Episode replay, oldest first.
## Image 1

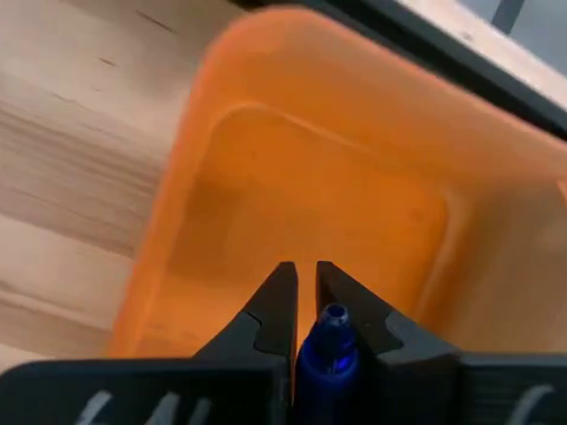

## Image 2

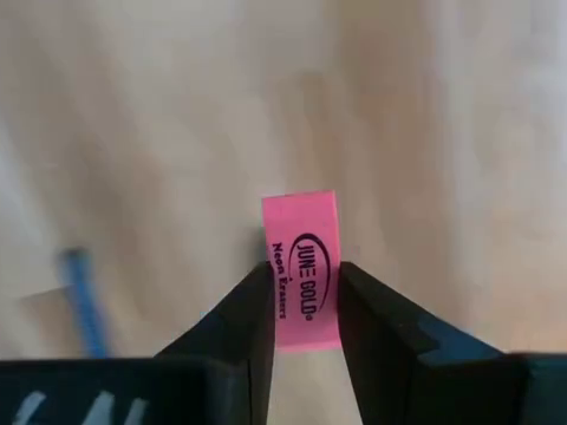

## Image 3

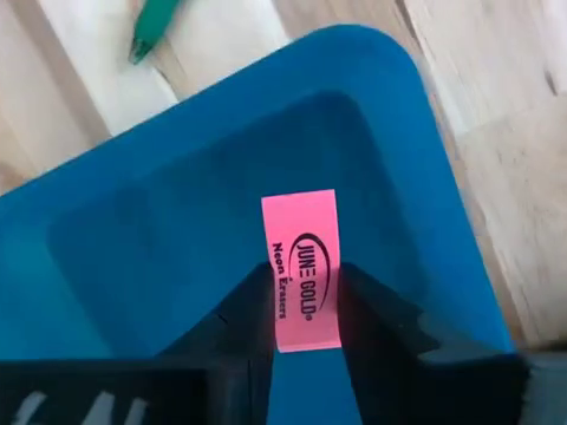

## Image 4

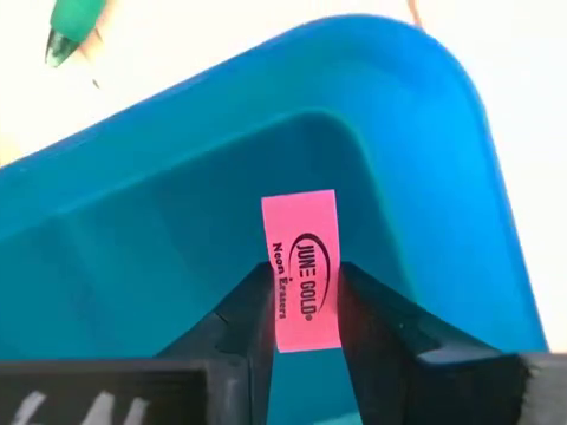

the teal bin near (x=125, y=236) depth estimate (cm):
12.9
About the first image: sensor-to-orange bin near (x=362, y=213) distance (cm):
15.5
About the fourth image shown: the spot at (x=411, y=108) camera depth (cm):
11.0
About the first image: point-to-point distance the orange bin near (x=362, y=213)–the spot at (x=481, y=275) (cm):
5.4
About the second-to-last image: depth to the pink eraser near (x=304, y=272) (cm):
9.9
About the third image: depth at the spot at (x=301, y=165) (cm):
16.0
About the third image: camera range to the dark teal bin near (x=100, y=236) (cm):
18.4
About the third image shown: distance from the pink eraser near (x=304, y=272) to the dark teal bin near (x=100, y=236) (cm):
12.7
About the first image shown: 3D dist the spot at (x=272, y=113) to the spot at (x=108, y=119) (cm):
5.7
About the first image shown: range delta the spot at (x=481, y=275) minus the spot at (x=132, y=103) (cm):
2.8
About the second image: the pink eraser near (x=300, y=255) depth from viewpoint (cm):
9.6
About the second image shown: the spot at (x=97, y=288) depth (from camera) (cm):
16.9
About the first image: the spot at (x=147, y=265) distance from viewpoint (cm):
13.8
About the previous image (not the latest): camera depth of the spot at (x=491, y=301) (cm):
16.4
